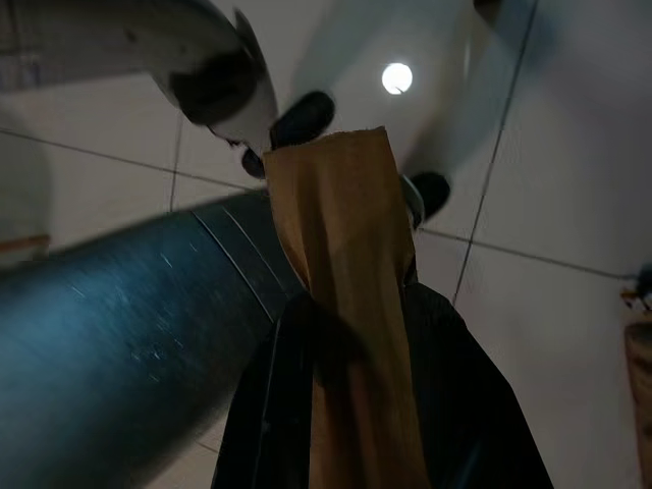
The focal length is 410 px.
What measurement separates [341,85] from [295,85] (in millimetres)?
77

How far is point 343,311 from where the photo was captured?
0.338 feet

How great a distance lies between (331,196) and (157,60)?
24.6cm

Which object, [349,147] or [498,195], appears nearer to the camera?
[349,147]

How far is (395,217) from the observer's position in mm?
109

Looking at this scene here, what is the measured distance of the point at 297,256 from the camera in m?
0.11

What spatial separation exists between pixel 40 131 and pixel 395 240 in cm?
101.2

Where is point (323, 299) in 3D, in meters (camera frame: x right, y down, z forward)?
(-0.001, 0.015, 0.104)

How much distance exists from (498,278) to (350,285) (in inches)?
22.31

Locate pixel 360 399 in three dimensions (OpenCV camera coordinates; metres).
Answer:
(0.008, 0.039, 0.101)

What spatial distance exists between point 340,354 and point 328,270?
0.02 m

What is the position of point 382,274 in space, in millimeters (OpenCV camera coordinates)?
(14, 9, 105)

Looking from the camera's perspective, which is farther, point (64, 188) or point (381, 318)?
point (64, 188)

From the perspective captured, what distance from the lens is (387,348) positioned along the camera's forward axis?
10.2 cm

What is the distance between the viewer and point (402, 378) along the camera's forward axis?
10.1cm

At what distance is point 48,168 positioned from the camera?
2.857 ft

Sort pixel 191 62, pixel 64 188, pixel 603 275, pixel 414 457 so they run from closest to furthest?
pixel 414 457 → pixel 191 62 → pixel 603 275 → pixel 64 188

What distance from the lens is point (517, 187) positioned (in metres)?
0.59

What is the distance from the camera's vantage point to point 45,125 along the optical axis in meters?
0.86

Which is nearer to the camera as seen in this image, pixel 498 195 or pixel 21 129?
pixel 498 195

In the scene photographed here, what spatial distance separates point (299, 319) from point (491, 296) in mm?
586

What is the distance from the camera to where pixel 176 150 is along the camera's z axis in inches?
29.13

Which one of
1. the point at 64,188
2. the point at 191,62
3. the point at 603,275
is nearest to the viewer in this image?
the point at 191,62
